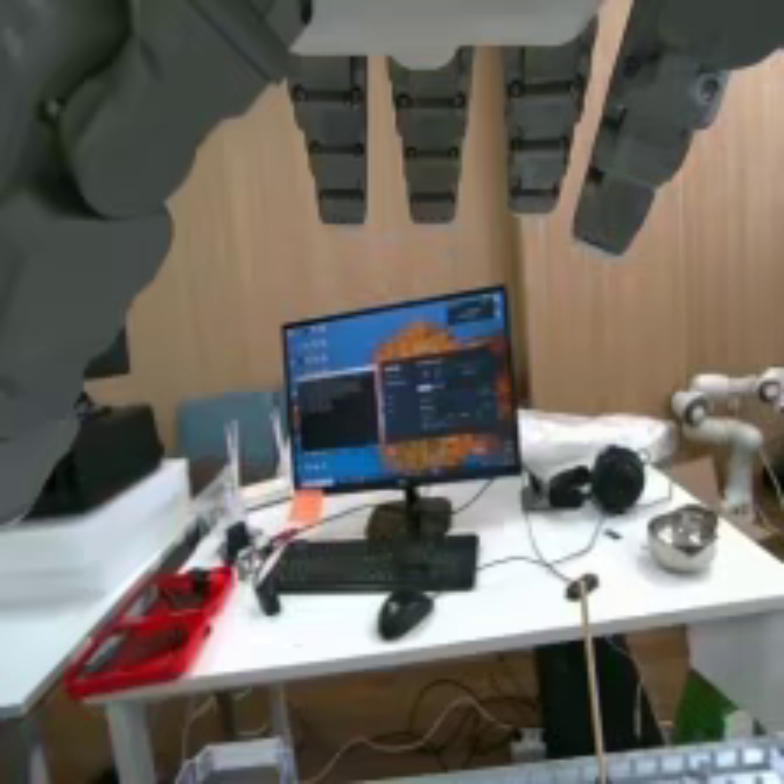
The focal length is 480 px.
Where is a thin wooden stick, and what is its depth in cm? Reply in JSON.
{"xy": [593, 680], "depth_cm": 39.2}
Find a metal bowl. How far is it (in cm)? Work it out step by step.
Pixel: (680, 540)
Opposite edges: (649, 539), (715, 539)
Size in pixels = 715 - 649 = 66 px
Actual size ≈ 11.2 cm
Depth = focal length * actual size / size in pixels = 480 * 11.2 / 66 = 81.5 cm
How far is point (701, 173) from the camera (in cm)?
251.9
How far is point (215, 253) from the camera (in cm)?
286.1
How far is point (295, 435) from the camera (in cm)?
119.5
